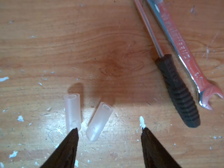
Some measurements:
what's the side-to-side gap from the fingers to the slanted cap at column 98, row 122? left 1.1 cm
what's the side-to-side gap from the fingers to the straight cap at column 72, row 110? left 3.6 cm
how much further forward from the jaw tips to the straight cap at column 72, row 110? around 1.9 cm
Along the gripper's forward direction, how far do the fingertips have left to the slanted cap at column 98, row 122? around 2.0 cm
